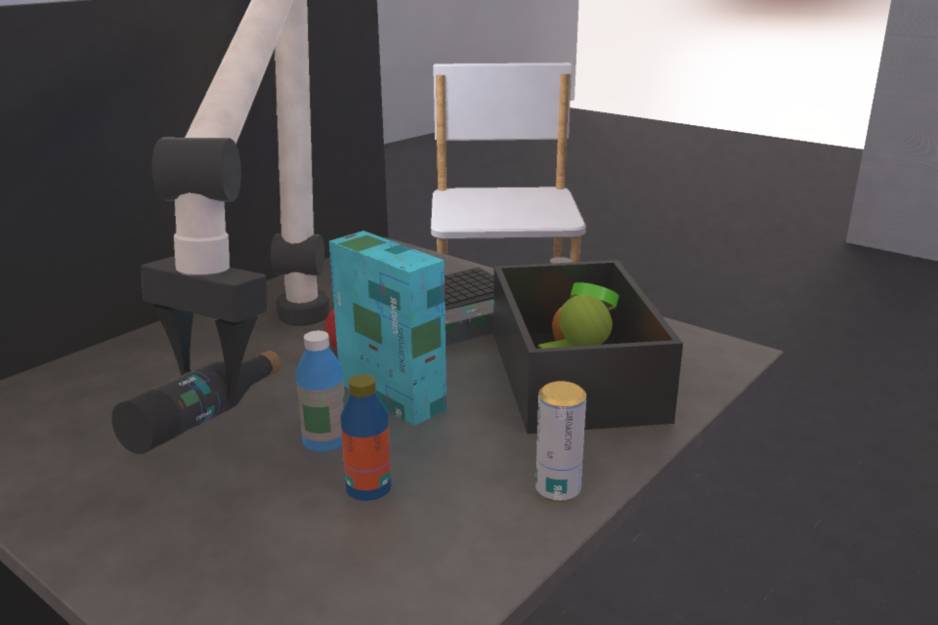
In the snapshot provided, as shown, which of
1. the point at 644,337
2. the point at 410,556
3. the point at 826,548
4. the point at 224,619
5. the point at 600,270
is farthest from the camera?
the point at 826,548

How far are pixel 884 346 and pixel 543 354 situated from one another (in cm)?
207.3

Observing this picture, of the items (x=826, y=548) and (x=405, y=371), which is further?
(x=826, y=548)

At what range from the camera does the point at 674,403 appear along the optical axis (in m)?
1.133

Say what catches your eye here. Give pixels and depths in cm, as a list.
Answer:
- can [560, 440]: 95.4 cm
- bottle [185, 402]: 94.2 cm

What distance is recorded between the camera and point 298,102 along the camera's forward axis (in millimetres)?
1353

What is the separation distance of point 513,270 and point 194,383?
553 mm

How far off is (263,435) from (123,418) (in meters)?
0.238

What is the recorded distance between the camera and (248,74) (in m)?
1.049

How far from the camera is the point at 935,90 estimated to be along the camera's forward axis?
322.6cm

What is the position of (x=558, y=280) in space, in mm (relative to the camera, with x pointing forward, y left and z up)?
(1359, -142, 50)

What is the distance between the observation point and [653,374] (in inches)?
43.73

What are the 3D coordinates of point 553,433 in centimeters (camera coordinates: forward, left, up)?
(95.3, -9.4, -13.4)

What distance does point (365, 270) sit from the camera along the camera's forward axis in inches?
43.96

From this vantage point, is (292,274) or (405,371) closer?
(405,371)

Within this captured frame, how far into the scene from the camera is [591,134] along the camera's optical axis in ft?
18.062

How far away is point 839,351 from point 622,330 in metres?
1.674

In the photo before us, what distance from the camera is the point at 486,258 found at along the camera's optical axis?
137.00 inches
